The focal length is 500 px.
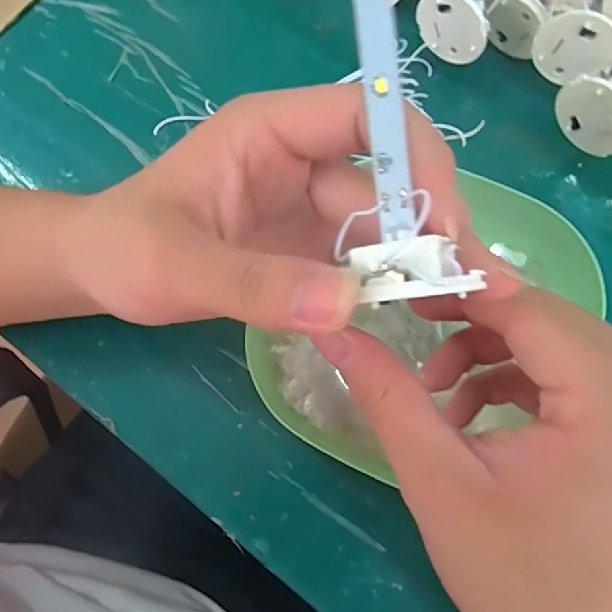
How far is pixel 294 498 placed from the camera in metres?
0.227

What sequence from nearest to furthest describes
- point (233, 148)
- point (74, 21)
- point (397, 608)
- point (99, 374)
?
point (233, 148)
point (397, 608)
point (99, 374)
point (74, 21)

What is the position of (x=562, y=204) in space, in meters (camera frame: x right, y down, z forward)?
(0.133, -0.052, 0.259)

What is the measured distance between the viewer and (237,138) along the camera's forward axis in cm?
14.2

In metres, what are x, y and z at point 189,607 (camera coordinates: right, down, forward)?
(-0.083, 0.214, 0.350)

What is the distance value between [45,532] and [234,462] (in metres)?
0.270

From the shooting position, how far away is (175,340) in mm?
250

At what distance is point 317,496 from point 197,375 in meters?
0.081

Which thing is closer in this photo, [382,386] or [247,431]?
[382,386]

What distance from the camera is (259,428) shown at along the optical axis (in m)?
0.235

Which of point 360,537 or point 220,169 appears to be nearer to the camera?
point 220,169

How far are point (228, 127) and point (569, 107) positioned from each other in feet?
0.583

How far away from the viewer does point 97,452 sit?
1.388 feet

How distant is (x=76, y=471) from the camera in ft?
1.372

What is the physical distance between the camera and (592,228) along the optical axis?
254 mm

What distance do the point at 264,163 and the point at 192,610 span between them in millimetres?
335

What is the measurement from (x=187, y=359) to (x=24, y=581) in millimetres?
232

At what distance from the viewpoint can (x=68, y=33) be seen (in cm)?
30.6

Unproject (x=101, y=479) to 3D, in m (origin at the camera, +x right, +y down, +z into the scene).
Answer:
(-0.174, 0.147, 0.420)

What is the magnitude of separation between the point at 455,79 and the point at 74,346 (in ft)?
0.829

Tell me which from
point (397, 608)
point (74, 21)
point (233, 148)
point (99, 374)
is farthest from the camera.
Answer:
point (74, 21)

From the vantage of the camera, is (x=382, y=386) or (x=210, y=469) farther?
(x=210, y=469)

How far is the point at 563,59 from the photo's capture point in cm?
24.6
